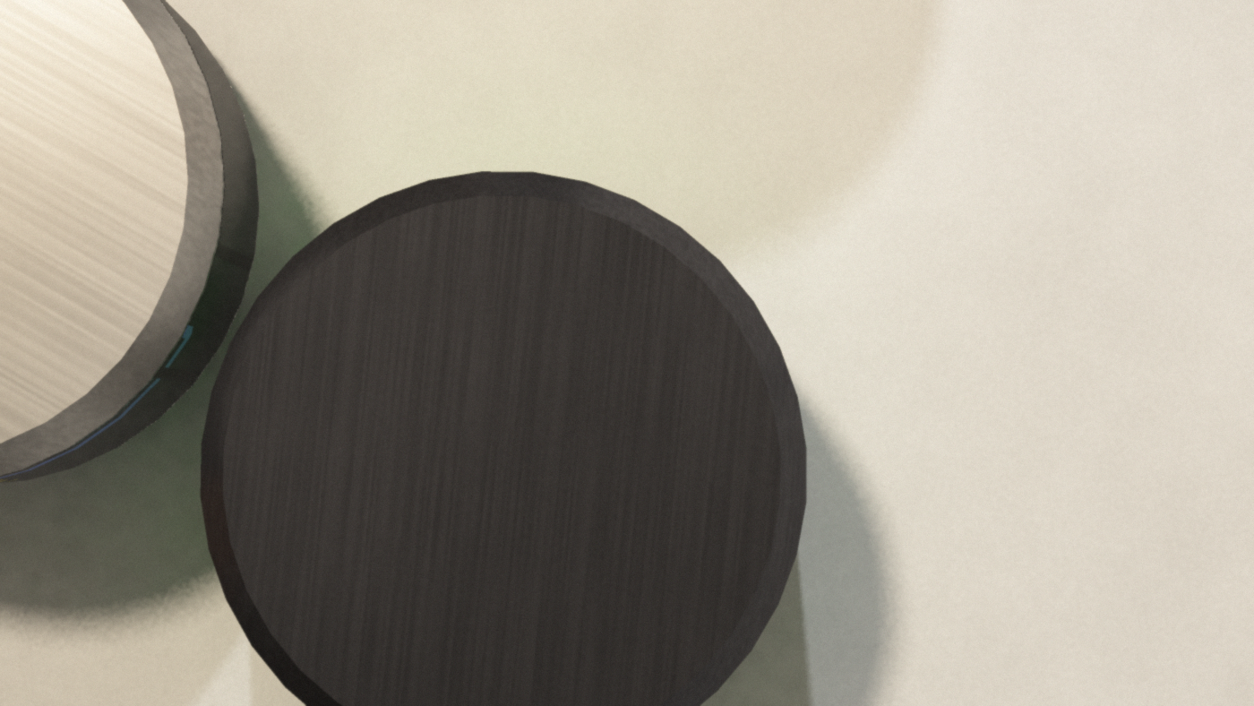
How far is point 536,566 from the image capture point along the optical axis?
10.28 inches

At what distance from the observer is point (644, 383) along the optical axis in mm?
262

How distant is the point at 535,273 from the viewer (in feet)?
0.863

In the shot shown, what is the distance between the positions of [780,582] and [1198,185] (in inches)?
3.80

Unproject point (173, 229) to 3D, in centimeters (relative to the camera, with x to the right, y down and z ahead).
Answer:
(-6.3, -1.7, 26.3)

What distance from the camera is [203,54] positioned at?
279 mm

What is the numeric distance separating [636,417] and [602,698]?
0.039 meters

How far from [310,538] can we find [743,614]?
6.0cm

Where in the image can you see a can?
[503, 456]

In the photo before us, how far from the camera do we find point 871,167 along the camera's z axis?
29.9 cm

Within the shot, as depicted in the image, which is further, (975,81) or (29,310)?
(975,81)

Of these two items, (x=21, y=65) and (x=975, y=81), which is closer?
(x=21, y=65)

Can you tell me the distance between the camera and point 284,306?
10.34 inches

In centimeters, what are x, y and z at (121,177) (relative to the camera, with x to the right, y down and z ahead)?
(-7.0, -2.4, 26.3)

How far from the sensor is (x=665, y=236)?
0.868 ft

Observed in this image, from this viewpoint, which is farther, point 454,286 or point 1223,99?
point 1223,99

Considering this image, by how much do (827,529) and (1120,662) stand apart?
5.0 cm

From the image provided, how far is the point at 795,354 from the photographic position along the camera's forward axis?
11.72 inches
